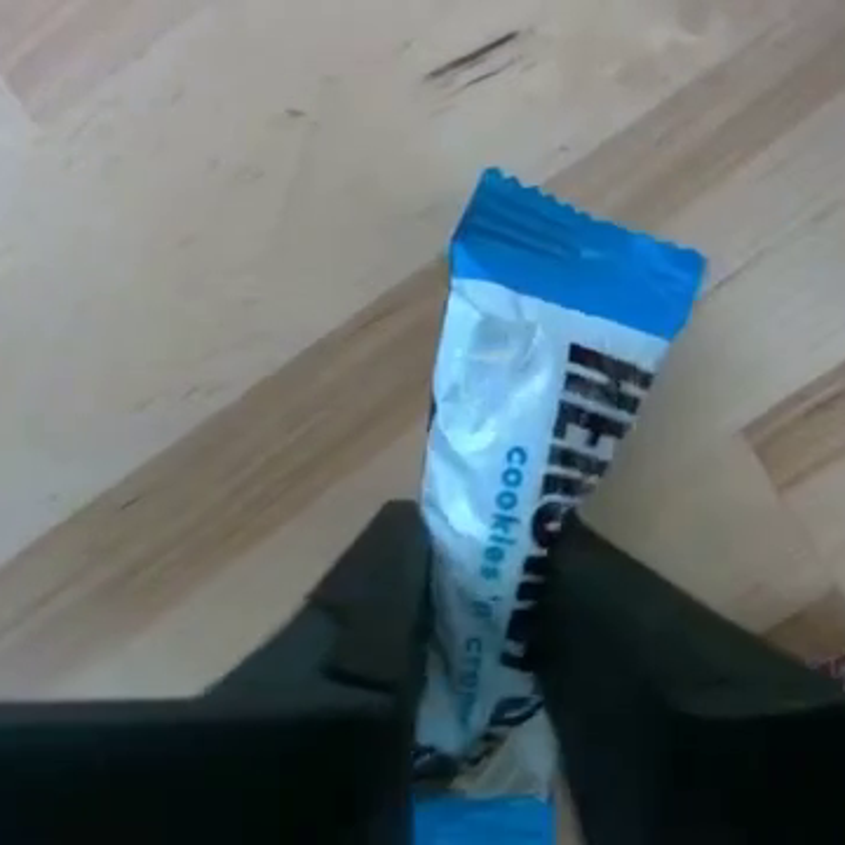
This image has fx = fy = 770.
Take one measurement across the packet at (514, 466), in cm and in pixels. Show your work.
Real size ≈ 6.7 cm
Endpoints: (420, 782), (589, 218)
Size in the image = √((589 − 420)² + (782 − 218)²) = 589 px
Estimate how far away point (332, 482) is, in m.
0.10
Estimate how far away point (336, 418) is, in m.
0.10
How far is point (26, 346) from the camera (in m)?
0.09
